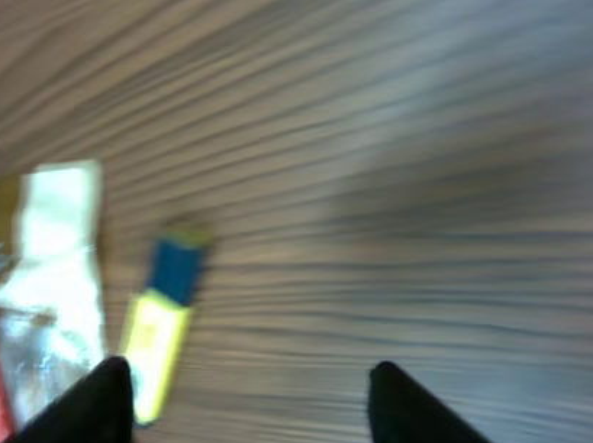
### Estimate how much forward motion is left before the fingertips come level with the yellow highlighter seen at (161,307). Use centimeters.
Roughly 10.9 centimeters ahead of the tips.

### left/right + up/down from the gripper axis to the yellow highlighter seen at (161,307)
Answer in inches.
It's 1.7 inches to the left and 2.4 inches down.

